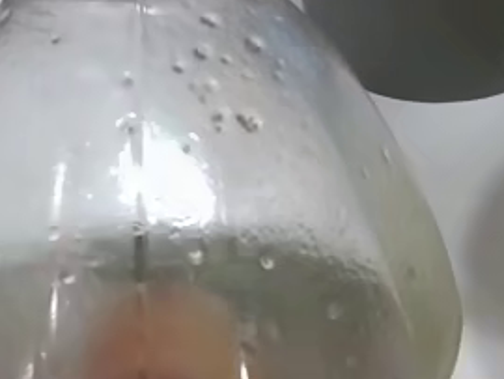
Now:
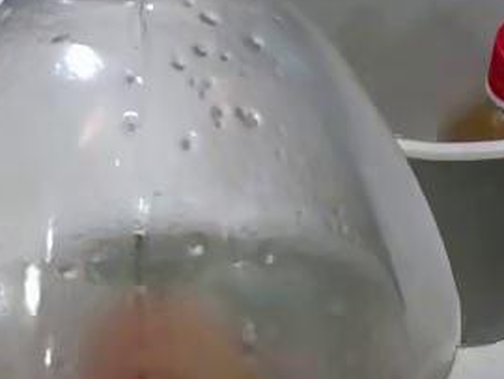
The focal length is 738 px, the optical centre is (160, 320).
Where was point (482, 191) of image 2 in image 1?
out of view
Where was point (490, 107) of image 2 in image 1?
out of view
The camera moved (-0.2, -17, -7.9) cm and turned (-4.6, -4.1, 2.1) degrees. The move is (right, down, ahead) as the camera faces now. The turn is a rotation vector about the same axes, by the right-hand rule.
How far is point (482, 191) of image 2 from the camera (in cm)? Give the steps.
Match in image 1: out of view, so can't triangulate
Depth by eye ≈ 26.6 cm
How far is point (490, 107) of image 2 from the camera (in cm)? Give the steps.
Match in image 1: out of view, so can't triangulate
Depth by eye ≈ 29.8 cm
